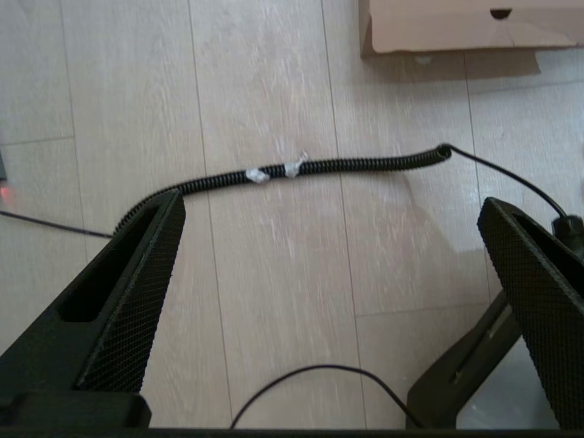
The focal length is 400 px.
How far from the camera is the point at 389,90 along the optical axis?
0.610 m

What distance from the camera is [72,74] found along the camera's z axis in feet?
2.161

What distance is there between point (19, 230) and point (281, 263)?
0.452 meters

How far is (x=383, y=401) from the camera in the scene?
0.622 meters

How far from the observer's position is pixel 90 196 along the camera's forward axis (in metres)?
0.662

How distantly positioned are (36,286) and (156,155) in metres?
0.307

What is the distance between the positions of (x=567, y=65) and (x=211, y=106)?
1.822 feet

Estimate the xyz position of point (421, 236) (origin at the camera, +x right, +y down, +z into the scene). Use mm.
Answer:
(202, 27, 611)

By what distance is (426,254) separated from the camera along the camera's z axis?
61.1 centimetres

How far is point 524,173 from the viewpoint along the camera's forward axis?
0.597 m

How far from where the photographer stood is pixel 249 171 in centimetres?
61.4

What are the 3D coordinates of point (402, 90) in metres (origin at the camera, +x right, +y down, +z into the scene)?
(0.172, -0.200, 0.608)

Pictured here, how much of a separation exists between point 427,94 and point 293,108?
8.25 inches

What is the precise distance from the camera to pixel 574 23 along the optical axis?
1.512 ft

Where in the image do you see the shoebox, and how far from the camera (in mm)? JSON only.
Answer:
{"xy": [488, 27], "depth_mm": 467}
